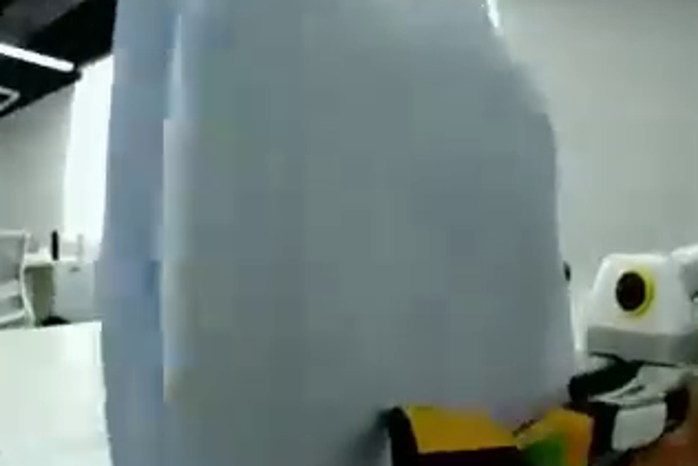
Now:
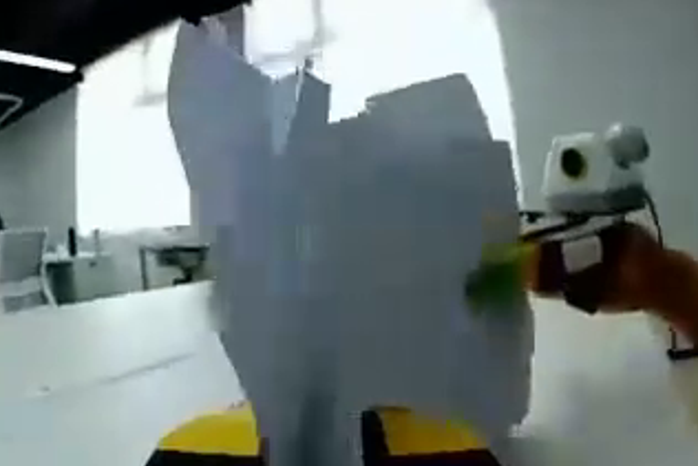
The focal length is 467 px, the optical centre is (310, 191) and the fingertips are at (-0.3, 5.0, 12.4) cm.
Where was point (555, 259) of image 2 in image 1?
[605, 433]
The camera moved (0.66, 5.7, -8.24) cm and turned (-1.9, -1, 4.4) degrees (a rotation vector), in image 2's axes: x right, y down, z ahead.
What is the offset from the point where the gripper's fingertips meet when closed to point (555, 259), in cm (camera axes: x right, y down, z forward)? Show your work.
Same point in image 1: (605, 433)
Lens distortion: too large to triangulate
Depth by eye ≈ 30.4 cm
Right of the camera ≈ 17.8 cm
Down from the camera ≈ 4.9 cm
Offset = (right, down, depth) - fingertips = (17.8, 4.9, 30.4) - (-0.3, 5.0, 12.4) = (18.1, -0.1, 18.0) cm
Between the fingers? no
